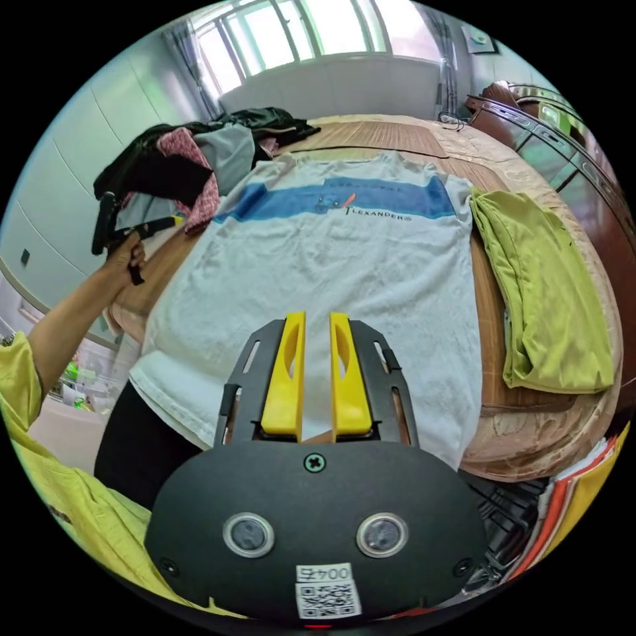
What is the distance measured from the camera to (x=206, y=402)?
230mm

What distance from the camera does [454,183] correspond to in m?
0.33

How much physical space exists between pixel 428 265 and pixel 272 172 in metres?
0.54

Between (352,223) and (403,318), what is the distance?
21.1cm

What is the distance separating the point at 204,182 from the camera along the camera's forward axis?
1.509ft

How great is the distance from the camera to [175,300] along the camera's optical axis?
33.6 cm

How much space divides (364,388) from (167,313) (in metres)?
0.43

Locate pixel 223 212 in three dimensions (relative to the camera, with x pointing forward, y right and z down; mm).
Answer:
(430, -268, -310)

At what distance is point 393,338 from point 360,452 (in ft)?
0.63

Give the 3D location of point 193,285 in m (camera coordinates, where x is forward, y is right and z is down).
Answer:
(0.340, -0.269, -0.080)

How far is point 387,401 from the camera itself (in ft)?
0.22

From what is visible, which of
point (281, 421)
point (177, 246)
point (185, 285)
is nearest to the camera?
point (281, 421)

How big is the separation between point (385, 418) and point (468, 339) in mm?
222

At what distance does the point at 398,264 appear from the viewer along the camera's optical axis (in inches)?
10.47

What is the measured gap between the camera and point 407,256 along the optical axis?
10.65 inches

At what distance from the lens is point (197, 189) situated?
1.515 ft

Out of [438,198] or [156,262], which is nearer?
[438,198]

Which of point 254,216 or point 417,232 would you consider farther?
point 254,216

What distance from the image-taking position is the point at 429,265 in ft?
0.84

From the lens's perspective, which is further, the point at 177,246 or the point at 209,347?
the point at 177,246

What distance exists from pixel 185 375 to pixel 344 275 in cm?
31.0

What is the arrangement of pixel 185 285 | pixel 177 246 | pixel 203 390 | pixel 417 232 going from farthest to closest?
pixel 177 246 > pixel 185 285 > pixel 417 232 > pixel 203 390

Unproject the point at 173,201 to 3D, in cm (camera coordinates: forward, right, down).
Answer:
(47.1, -54.3, -45.4)
